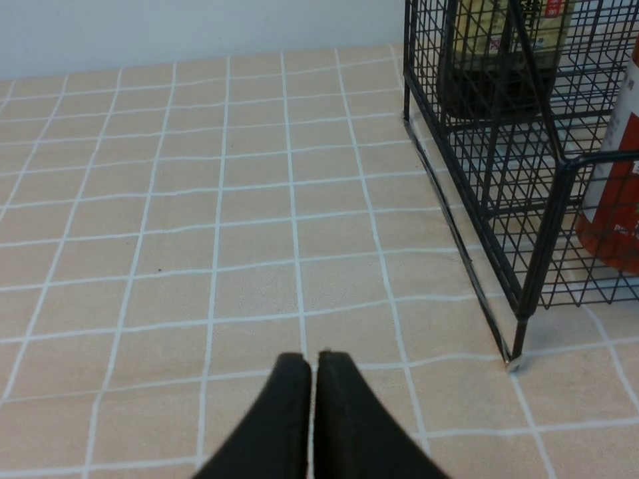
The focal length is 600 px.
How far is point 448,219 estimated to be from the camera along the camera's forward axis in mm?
362

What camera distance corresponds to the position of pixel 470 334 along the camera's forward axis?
29.6 cm

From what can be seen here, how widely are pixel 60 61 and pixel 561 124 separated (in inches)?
16.86

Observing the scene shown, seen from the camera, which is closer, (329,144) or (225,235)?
(225,235)

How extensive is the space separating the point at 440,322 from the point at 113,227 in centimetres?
20.9

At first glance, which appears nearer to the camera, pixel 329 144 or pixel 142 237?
pixel 142 237

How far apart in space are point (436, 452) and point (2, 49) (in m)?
0.506

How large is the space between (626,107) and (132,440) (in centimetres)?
25.6

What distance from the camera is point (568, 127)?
427 mm

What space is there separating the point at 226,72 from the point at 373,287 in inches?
11.66

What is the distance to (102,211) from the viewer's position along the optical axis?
387 millimetres

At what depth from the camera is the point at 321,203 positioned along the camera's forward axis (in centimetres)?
38.3

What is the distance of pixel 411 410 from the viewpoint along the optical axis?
0.869ft

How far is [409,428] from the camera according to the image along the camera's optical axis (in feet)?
0.844

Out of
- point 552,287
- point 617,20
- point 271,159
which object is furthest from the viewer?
point 617,20

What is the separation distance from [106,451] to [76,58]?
40.9 cm

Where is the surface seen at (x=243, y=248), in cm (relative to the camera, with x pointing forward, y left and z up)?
(35.4, 4.5, -0.5)

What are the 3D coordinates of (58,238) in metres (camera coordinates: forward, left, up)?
(0.368, 0.161, 0.001)

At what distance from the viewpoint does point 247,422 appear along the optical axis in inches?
3.42

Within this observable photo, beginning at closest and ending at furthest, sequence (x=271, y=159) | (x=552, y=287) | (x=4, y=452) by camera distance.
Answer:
(x=4, y=452) < (x=552, y=287) < (x=271, y=159)

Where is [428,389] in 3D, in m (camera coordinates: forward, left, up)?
(0.273, -0.049, -0.068)

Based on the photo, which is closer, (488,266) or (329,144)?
(488,266)

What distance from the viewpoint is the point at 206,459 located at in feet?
0.819
